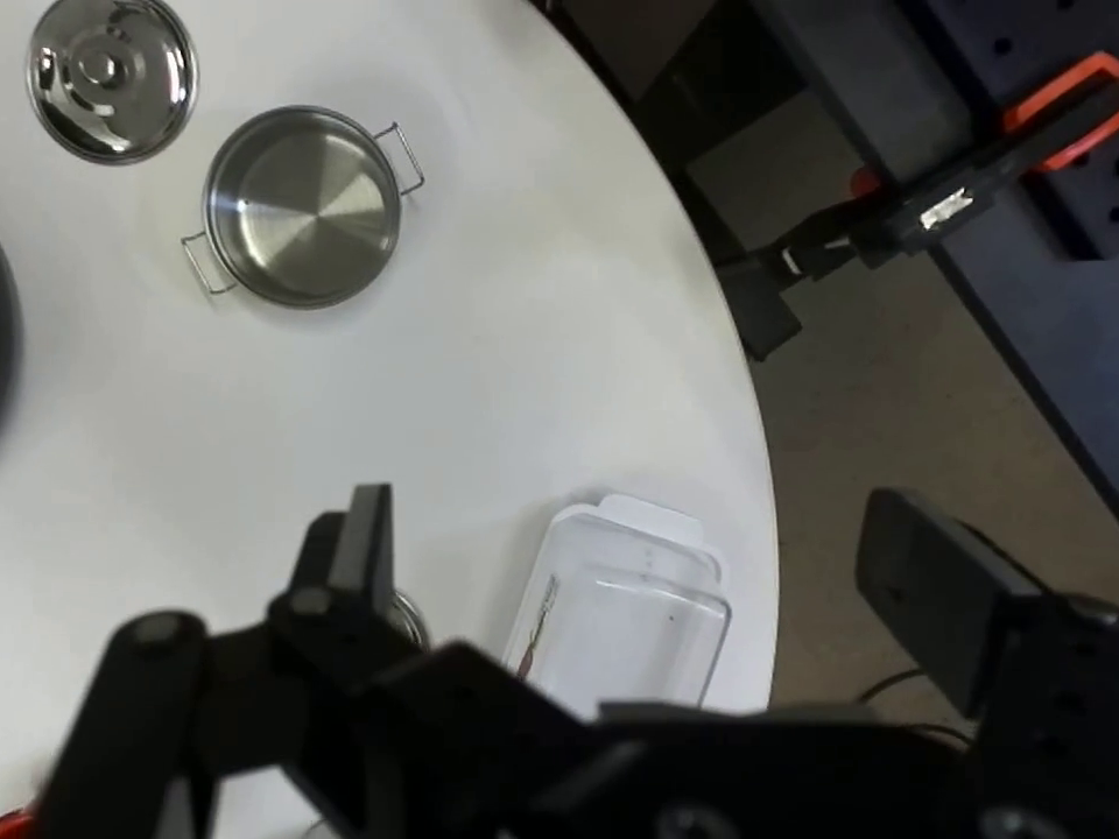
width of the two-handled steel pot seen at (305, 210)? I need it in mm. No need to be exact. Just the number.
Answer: 102
